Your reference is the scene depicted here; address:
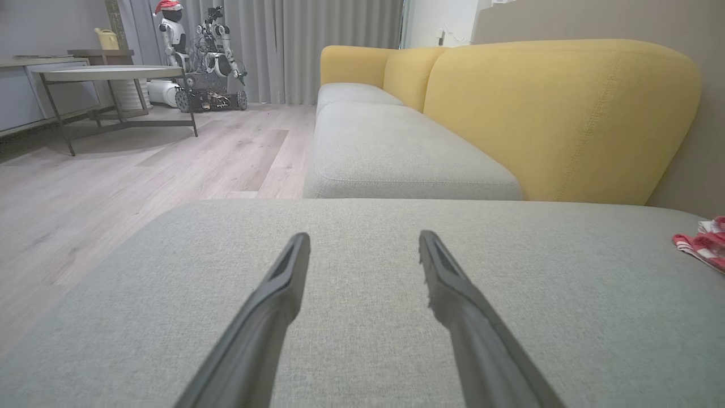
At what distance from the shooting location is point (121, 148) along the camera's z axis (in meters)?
1.677

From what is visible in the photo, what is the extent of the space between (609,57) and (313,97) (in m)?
3.386

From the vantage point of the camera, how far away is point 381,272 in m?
0.297

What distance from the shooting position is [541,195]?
71.1cm

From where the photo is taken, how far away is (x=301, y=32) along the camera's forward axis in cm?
318.1

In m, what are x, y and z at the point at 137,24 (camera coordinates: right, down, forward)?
(-2.444, -2.097, 2.872)

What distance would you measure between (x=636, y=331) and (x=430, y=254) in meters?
0.296

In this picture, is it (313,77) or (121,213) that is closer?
(121,213)

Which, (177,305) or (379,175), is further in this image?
(379,175)

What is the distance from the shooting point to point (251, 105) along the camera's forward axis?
324.7 cm

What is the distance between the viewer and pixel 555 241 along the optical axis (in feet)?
1.206

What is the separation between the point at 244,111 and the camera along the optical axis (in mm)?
2926

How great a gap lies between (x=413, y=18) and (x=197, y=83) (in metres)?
2.294

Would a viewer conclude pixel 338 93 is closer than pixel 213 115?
Yes

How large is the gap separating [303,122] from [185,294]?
2.577 m

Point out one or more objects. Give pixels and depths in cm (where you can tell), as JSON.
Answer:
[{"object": "garment", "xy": [704, 246]}, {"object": "table", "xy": [107, 76], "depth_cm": 149.8}]

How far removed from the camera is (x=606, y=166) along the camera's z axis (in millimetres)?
623

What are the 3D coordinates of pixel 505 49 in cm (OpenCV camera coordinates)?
(49.2, -57.4, 92.9)
